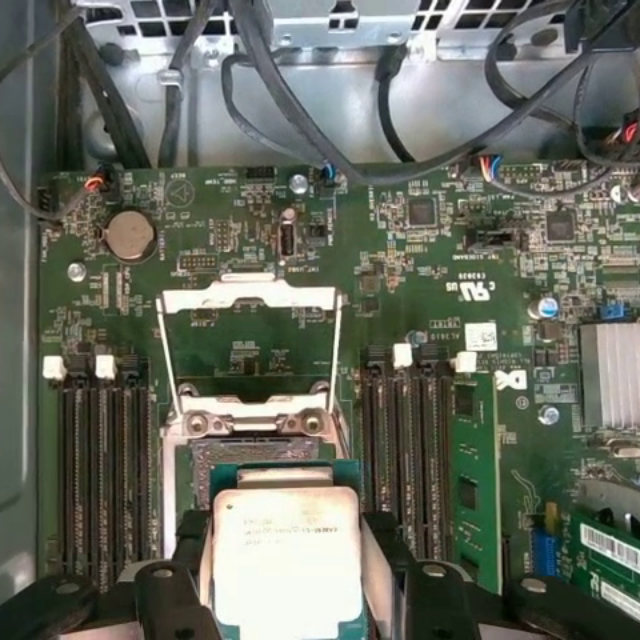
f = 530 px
How broad is the coin battery, in cm? -> ~2.2 cm
Between the coin battery near (128, 236) and the cpu cover near (248, 298), what's the distance, in cm? -> ~5.5 cm
What distance is the finned heatsink from the camera at, in cm? -> ~20.5 cm
